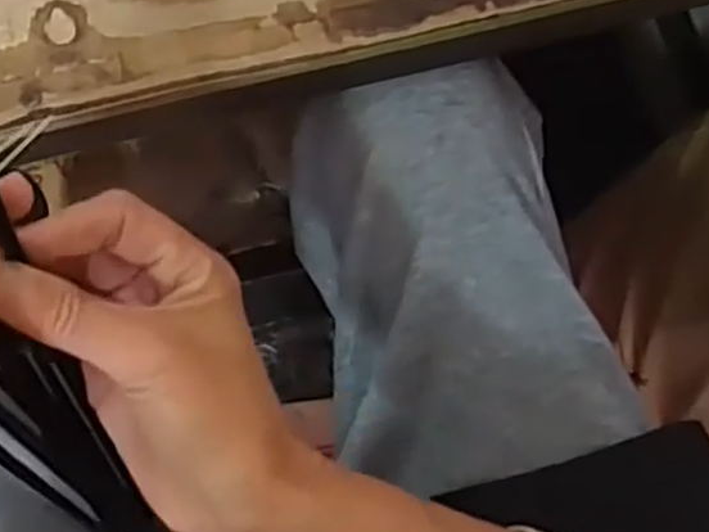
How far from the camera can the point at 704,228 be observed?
23.95 inches

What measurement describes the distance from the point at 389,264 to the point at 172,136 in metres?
0.691

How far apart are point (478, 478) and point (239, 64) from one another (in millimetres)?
235

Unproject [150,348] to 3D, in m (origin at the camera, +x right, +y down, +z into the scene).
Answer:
(-0.067, 0.027, 0.287)

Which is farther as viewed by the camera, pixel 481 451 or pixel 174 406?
pixel 481 451

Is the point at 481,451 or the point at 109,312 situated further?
the point at 481,451

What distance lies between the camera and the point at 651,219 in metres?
0.699

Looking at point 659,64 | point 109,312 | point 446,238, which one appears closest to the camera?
point 109,312

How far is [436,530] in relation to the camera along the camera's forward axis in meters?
0.323

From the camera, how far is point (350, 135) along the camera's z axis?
461mm

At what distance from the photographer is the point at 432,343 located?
17.67 inches

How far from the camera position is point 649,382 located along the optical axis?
0.750 meters

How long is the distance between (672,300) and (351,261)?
300mm

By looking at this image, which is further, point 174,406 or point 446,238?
point 446,238

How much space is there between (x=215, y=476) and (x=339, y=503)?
0.151 feet

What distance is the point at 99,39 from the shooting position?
0.377m

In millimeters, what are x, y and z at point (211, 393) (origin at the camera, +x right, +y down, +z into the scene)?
(-48, 42, 291)

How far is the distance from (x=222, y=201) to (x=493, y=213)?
0.707 meters

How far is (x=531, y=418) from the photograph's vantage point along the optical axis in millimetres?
450

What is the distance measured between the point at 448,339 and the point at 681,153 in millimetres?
322

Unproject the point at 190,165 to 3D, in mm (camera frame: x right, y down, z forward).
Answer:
(-210, -129, 1094)

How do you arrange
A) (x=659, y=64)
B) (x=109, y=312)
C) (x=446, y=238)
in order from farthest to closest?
(x=659, y=64) → (x=446, y=238) → (x=109, y=312)

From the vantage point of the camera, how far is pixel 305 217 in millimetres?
528
